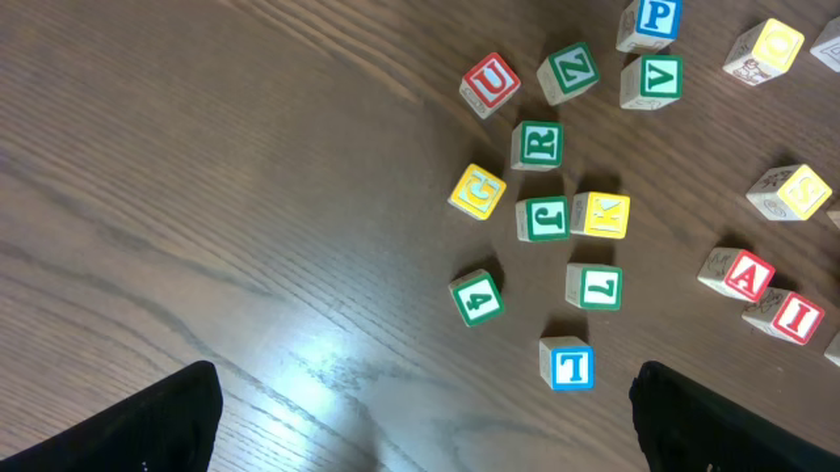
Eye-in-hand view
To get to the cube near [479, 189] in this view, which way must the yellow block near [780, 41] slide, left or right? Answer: left
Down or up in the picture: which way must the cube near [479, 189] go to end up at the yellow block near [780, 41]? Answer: up
